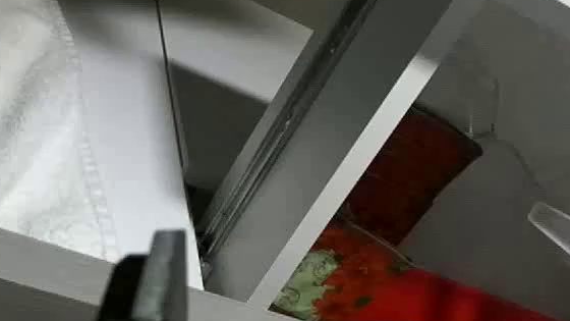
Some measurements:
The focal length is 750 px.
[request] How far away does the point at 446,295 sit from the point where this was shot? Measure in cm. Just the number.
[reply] 66.5
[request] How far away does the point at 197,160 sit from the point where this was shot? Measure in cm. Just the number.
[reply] 69.0
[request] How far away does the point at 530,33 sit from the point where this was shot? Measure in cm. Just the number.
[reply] 54.1
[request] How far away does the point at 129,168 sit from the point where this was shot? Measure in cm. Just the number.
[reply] 62.3
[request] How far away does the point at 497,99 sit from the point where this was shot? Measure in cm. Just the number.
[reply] 57.0
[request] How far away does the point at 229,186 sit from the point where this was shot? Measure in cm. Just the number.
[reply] 60.6
